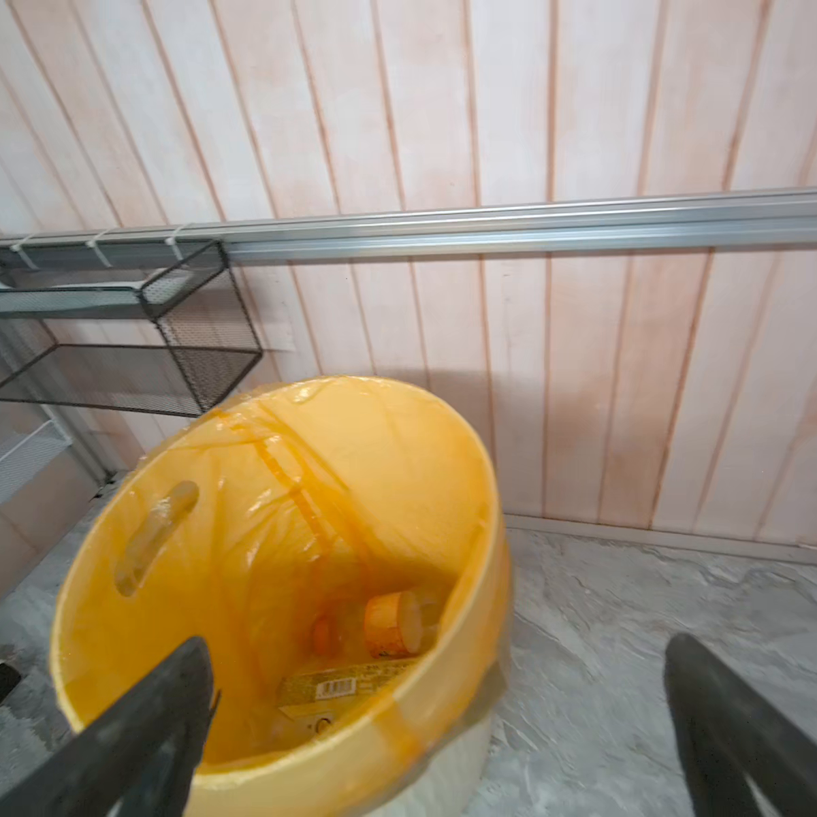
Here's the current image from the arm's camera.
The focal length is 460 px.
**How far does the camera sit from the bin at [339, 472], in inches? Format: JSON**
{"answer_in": 17.0}

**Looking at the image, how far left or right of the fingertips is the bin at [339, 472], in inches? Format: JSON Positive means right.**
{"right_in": -3.4}

